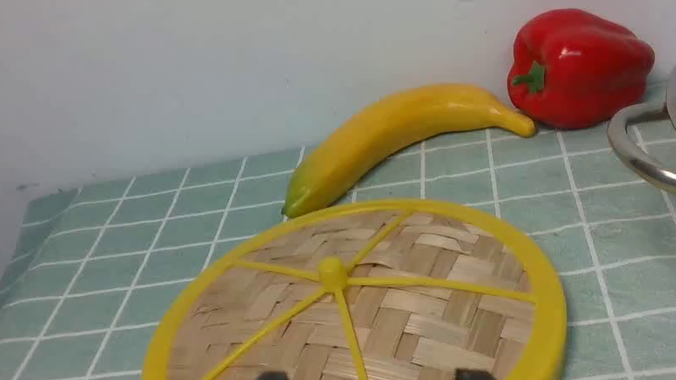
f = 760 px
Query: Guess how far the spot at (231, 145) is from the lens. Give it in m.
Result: ~0.604 metres.
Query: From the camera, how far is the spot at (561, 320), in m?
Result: ~0.340 metres.
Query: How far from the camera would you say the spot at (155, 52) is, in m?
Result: ~0.565 metres.
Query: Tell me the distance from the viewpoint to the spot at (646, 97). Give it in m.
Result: ~0.527 metres.
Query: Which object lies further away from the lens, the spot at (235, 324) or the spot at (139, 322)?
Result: The spot at (139, 322).
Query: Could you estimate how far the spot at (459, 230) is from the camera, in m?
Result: ~0.408 metres.
